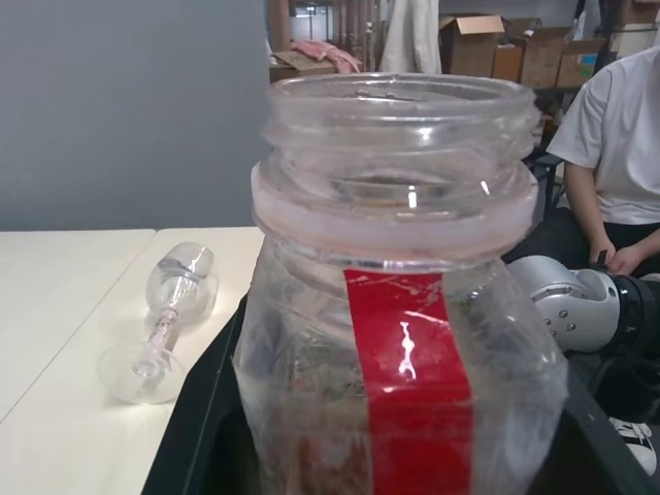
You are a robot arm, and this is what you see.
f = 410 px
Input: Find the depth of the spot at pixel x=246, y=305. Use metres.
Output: about 0.070 metres
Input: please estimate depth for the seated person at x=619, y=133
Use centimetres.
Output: about 97.1 centimetres
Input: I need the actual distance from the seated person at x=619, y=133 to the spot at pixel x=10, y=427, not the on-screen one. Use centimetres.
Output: about 123.0 centimetres
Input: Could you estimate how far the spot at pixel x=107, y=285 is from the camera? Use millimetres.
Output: about 481 millimetres
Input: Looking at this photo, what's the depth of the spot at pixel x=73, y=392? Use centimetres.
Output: about 34.0 centimetres
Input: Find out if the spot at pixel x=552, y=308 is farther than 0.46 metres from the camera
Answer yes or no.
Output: no
